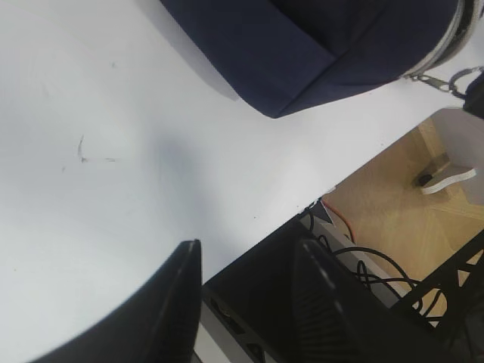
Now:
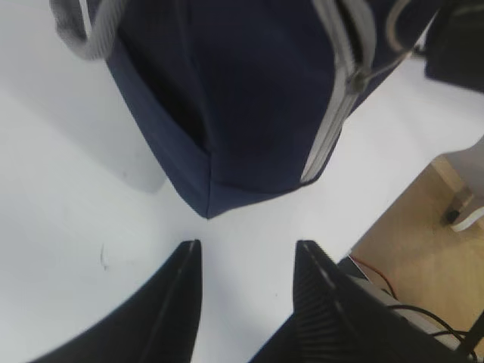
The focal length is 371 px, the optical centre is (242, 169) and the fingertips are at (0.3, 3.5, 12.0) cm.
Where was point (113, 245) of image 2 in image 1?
[93, 138]
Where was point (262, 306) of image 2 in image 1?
[238, 226]
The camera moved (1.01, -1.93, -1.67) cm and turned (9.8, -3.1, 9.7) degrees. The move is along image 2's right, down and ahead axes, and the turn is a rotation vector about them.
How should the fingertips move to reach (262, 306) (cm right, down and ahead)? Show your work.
In image 1: (238, 226)
Lens distortion: small, but there's too little parallax to triangulate reliably
Depth by eye ≈ 35.2 cm
Right of the camera = (x − centre x) × depth / focal length = (262 − 242) × 35.2 / 371 = 1.9 cm
Down from the camera = (y − centre y) × depth / focal length = (306 − 169) × 35.2 / 371 = 13.0 cm
Offset = (right, down, depth) − fingertips = (1.9, 13.0, 35.2) − (0.3, 3.5, 12.0) = (1.6, 9.5, 23.2) cm
Would the fingertips close on that exact spot? no
